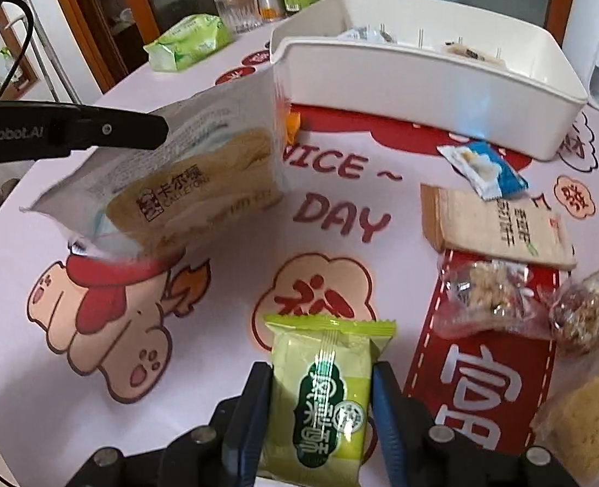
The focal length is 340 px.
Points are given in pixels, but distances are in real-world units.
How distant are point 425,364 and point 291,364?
0.107m

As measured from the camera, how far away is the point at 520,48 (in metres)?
0.337

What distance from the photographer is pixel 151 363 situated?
0.663 feet

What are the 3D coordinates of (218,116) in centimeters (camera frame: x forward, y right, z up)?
(17.0, -4.5, 7.0)

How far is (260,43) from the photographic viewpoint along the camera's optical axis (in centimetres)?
49.9

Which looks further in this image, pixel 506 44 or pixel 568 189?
pixel 506 44

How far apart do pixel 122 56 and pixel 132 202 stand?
1.305 m

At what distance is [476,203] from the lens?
0.223m

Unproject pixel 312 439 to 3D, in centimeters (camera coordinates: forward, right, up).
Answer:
(9.4, 0.3, -6.2)

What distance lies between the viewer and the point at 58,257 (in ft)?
0.921

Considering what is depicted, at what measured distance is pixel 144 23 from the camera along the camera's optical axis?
82.0 centimetres

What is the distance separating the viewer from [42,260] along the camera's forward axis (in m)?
0.285

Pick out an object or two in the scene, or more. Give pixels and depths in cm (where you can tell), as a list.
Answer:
- clear cracker bag (189,181)
- thin black cable (29,22)
- green packet (320,400): 10.0 cm

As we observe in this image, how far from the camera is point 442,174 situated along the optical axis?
26.0 cm

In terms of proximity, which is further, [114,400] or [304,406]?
[114,400]

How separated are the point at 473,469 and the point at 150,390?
20.1 cm

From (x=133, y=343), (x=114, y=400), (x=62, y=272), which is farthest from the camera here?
(x=62, y=272)

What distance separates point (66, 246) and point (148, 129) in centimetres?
22.5
